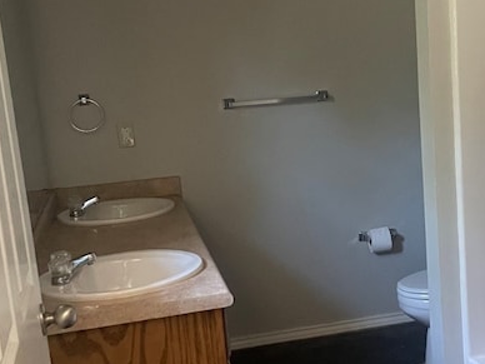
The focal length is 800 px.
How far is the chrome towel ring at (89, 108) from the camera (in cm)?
336.7
